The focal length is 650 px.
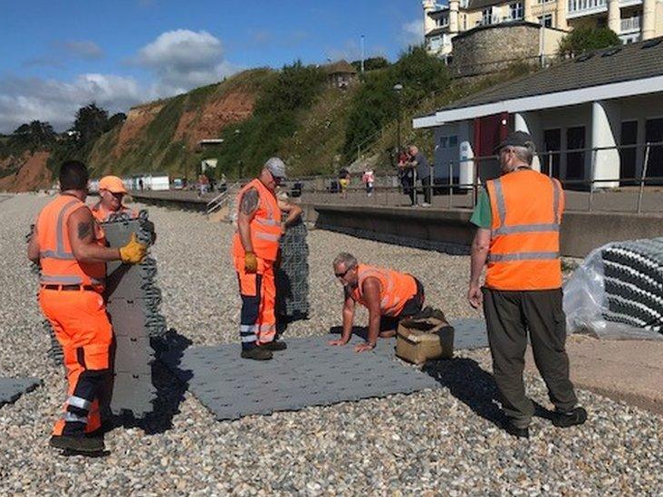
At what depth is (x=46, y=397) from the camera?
5492 millimetres

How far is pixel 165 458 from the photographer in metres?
4.21

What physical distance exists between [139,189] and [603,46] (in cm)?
5080

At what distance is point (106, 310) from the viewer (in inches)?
169

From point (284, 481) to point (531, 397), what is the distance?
83.2 inches

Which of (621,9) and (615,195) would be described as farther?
(621,9)

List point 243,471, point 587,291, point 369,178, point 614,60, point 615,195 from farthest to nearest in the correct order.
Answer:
1. point 369,178
2. point 614,60
3. point 615,195
4. point 587,291
5. point 243,471

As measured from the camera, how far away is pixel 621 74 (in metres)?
18.9

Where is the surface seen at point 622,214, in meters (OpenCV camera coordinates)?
(4.52, -0.53, 9.90)

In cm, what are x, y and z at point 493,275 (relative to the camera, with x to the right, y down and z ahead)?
(105, 18, 417)

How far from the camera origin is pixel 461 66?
51.3 metres

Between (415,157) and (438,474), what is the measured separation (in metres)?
13.8

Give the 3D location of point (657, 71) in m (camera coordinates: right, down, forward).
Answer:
(9.08, -4.95, 17.75)

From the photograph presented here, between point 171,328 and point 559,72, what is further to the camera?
point 559,72

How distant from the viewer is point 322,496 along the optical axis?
364 centimetres

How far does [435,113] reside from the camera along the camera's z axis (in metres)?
25.2

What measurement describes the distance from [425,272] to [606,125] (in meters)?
10.9

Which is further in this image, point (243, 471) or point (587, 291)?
point (587, 291)

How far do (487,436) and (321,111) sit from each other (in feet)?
220

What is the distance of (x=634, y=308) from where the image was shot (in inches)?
251

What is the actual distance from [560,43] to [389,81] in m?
13.6

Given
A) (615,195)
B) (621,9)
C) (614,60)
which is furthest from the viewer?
(621,9)

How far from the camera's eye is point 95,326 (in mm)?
4030
